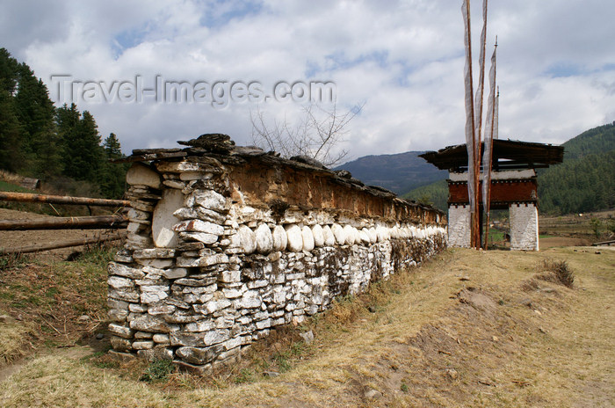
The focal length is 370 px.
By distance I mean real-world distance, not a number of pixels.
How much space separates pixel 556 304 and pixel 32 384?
9.86 m

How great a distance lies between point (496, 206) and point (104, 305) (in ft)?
79.0

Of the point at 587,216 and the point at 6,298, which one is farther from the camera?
the point at 587,216

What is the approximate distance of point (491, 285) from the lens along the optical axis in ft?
29.6

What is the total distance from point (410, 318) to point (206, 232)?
3.80 metres

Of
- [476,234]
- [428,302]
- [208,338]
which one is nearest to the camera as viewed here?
[208,338]

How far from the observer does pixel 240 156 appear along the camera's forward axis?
193 inches

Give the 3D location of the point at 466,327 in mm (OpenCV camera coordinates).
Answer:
(2663, 2073, 6270)

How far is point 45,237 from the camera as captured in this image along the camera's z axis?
895 centimetres

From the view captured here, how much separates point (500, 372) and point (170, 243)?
4749 millimetres

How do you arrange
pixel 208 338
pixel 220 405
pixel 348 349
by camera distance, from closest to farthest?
1. pixel 220 405
2. pixel 208 338
3. pixel 348 349

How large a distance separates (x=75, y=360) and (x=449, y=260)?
1285 centimetres

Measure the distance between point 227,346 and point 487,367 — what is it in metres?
3.62

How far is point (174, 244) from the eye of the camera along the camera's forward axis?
453 centimetres

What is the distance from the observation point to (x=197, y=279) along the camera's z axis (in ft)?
13.8

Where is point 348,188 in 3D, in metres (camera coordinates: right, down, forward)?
(0.88, -0.33, 8.09)

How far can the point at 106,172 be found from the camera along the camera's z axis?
111 ft

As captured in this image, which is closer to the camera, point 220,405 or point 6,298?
point 220,405

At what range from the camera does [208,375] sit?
4051 millimetres

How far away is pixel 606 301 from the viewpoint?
31.8 ft

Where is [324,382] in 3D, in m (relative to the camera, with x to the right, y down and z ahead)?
(0.19, 1.93, 4.05)

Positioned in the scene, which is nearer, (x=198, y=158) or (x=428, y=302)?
(x=198, y=158)

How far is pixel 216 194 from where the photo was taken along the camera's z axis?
4.52 m
